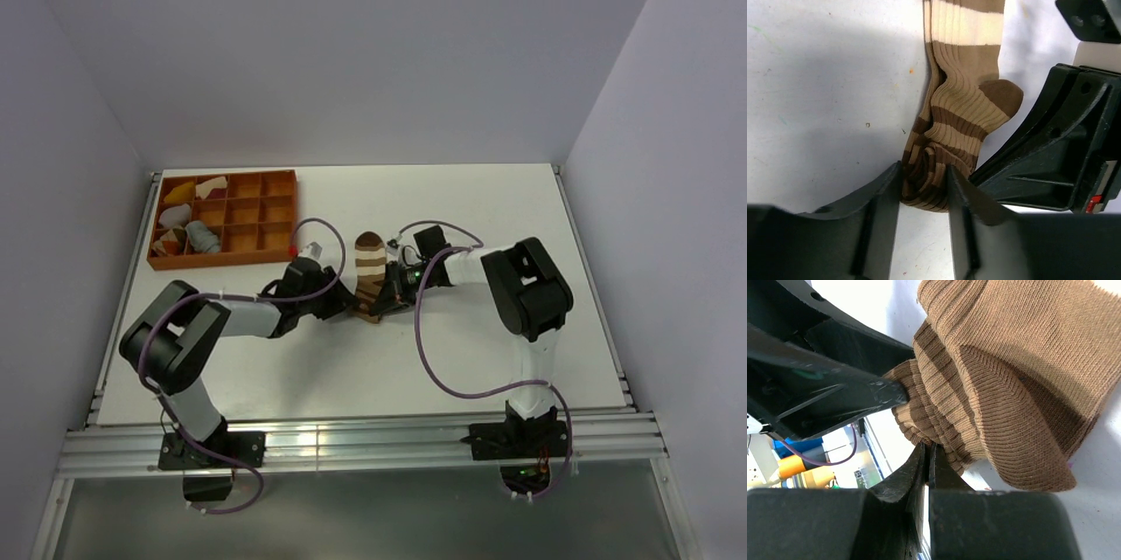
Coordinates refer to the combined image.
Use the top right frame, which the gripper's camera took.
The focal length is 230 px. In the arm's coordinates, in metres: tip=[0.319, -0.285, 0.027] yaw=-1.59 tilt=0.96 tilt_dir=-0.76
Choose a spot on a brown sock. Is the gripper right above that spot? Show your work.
Brown sock: pixel (963, 87)
Spot straight below the gripper: (923, 168)
Gap right in the picture ≈ 0.033 m
Gap up in the picture ≈ 0.052 m
Picture right, in the arm's axes = (cos(yaw), sin(yaw)) = (cos(-1.59), sin(-1.59)) = (-0.019, -1.000)
Picture up, in the arm's axes = (-sin(yaw), cos(yaw)) = (1.000, -0.019)
Move = gap right × picture right + gap up × picture up = 0.033 × (-0.019, -1.000) + 0.052 × (1.000, -0.019) = (0.051, -0.034) m
Target = tip + move = (0.319, -0.285) + (0.051, -0.034) = (0.370, -0.319) m
Distance to move = √(0.051² + (-0.034)²) = 0.061 m
Lined up (within 0.02 m)? 0.061 ≥ 0.02, so no
